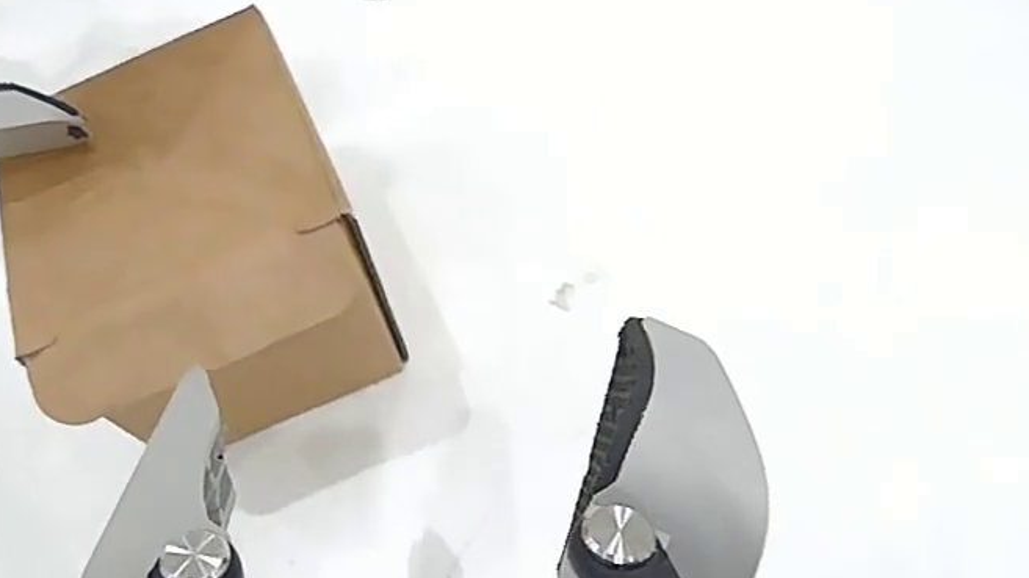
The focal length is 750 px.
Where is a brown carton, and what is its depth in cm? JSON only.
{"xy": [198, 235], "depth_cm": 17.5}
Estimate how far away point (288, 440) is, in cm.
23.5
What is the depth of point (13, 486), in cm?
24.5
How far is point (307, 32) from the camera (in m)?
0.305
